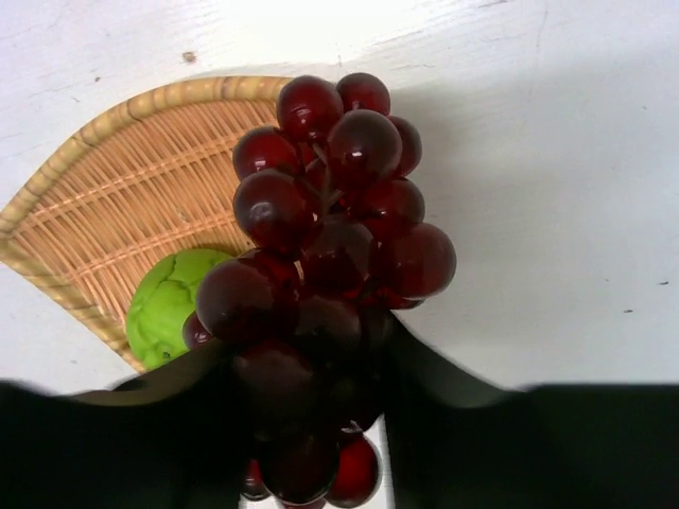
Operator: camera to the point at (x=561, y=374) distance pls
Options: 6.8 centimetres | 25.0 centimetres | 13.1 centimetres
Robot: 25.0 centimetres
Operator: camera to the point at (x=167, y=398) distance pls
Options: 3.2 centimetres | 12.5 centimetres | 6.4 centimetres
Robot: 6.4 centimetres
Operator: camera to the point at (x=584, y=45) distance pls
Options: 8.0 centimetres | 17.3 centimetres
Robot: 17.3 centimetres
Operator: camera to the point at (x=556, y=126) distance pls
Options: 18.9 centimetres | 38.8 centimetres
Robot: 18.9 centimetres
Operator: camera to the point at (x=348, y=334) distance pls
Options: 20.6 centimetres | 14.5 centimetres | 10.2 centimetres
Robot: 10.2 centimetres
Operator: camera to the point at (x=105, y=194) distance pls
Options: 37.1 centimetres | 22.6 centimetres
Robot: 22.6 centimetres
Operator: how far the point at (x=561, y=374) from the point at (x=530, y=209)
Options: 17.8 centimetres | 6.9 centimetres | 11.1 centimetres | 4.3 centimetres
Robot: 11.1 centimetres
